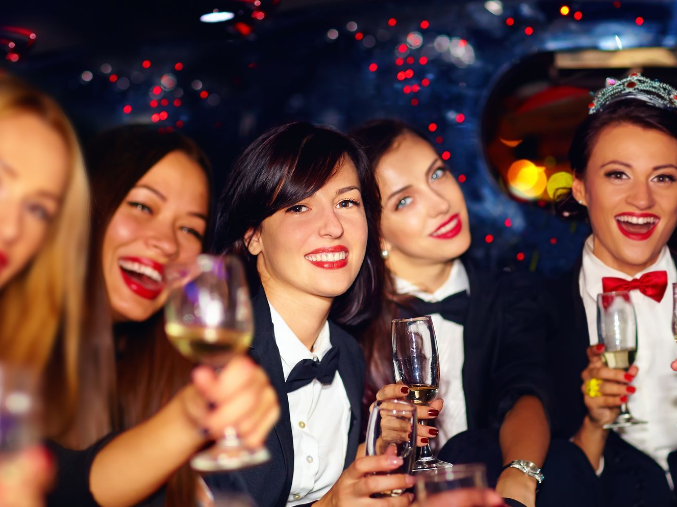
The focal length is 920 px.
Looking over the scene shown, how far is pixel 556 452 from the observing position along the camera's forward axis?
295 cm

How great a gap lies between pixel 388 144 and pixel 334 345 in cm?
93

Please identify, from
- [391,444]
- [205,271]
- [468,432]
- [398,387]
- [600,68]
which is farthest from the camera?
[600,68]

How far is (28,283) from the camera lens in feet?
6.58

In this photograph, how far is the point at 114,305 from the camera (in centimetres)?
260

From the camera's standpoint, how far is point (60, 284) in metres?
2.06

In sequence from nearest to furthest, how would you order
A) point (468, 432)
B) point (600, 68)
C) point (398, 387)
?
point (398, 387)
point (468, 432)
point (600, 68)

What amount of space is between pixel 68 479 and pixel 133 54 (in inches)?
93.8

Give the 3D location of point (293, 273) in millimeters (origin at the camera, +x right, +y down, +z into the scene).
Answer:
(-125, 57, 2574)

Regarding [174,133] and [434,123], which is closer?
[174,133]

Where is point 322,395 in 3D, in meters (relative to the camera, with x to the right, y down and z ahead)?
(-0.04, 0.41, 2.64)

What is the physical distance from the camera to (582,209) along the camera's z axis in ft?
11.9

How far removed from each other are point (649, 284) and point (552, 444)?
70 centimetres

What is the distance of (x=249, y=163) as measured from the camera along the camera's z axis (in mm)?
2644

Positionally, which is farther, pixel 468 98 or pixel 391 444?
pixel 468 98

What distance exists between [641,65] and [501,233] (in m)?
0.96

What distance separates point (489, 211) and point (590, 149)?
0.76 meters

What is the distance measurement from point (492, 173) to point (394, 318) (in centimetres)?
115

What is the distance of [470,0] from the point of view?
399cm

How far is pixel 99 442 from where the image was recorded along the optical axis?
2033 millimetres

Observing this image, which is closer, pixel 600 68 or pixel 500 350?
pixel 500 350

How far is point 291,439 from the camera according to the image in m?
2.44

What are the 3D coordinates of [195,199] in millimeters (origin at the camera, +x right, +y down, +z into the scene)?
(-441, -168, 2854)
